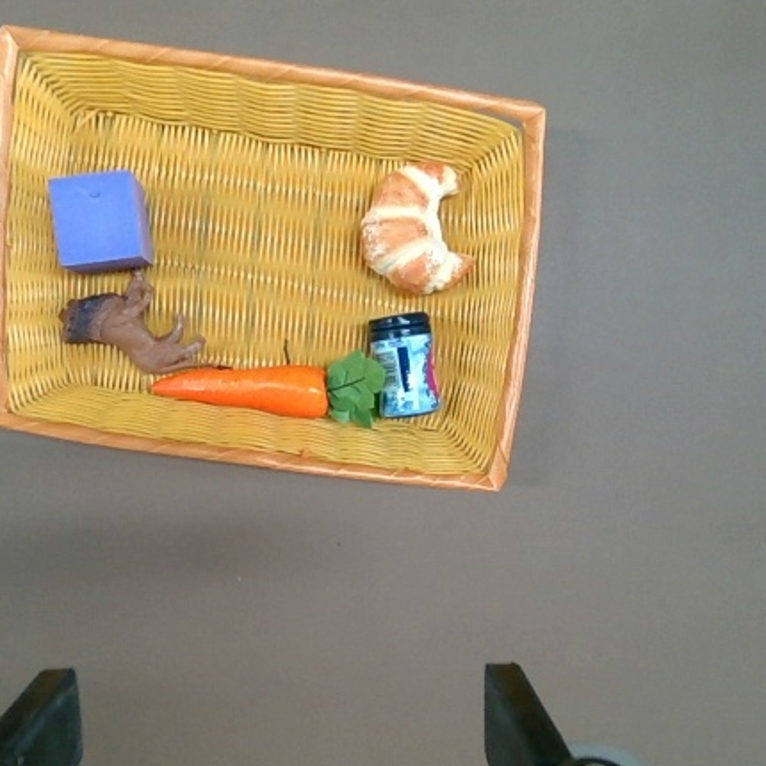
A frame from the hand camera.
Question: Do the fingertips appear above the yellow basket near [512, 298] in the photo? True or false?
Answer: False.

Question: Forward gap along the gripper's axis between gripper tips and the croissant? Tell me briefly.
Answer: About 37.6 cm along the axis.

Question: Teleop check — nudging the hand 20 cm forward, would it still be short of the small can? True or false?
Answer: True

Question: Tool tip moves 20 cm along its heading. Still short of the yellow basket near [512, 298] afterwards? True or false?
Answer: True

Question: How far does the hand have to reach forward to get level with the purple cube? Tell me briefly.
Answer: Looks like 35.7 cm.

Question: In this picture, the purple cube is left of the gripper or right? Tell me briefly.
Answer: Left, I think.

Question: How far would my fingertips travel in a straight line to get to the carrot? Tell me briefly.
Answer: Something like 39.4 cm.

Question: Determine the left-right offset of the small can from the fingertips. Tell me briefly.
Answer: Maybe 7.2 cm right.

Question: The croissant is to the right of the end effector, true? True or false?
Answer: True

